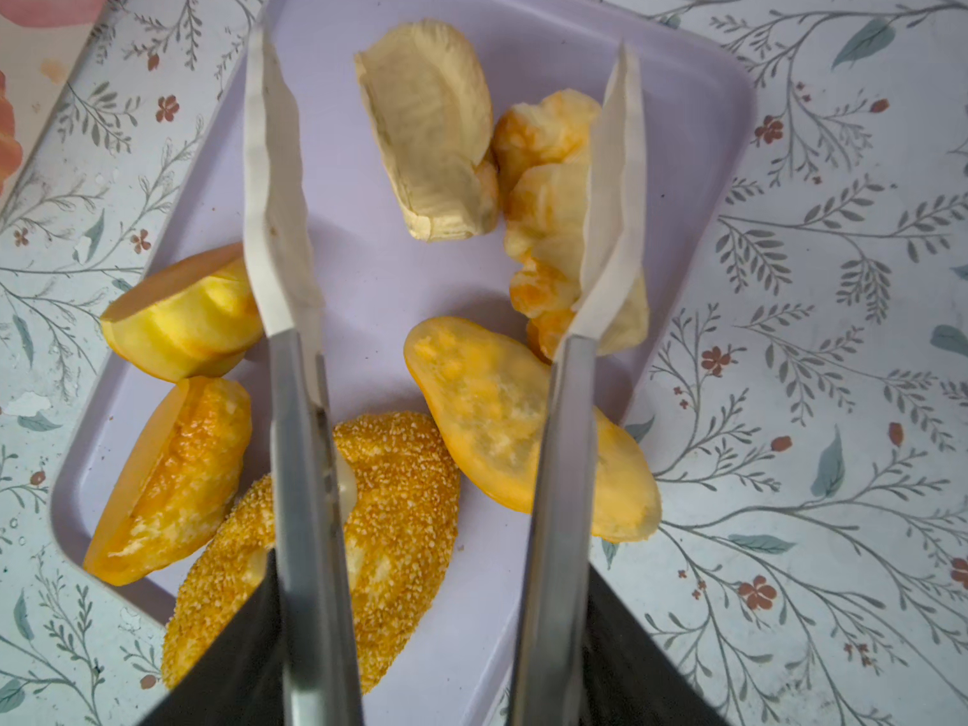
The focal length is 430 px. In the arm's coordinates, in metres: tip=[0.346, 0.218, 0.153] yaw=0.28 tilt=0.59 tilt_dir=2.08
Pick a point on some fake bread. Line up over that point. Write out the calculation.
Fake bread: at (495, 398)
Where the gripper would land: (463, 476)
Gap right in the picture ≈ 0.015 m
Gap up in the picture ≈ 0.032 m
Picture right, in the arm's axes = (cos(yaw), sin(yaw)) = (cos(0.28), sin(0.28)) = (0.961, 0.276)
Picture up, in the arm's axes = (-sin(yaw), cos(yaw)) = (-0.276, 0.961)
Move = gap right × picture right + gap up × picture up = 0.015 × (0.961, 0.276) + 0.032 × (-0.276, 0.961) = (0.006, 0.035) m
Goal = tip + move = (0.346, 0.218) + (0.006, 0.035) = (0.352, 0.253) m
Distance to move = √(0.006² + 0.035²) = 0.036 m
Lined up before the move (within 0.02 m)? 0.036 ≥ 0.02, so no
